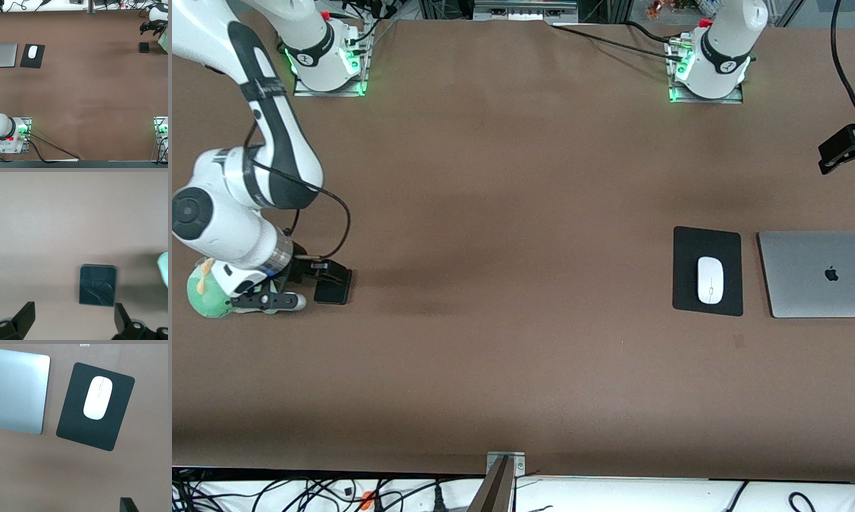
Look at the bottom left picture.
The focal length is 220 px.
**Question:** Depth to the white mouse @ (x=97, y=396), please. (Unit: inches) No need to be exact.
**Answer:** Roughly 23 in.

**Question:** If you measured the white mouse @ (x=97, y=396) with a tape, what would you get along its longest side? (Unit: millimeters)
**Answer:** 114 mm end to end.

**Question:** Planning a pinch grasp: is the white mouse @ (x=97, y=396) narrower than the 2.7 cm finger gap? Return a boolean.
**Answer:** false

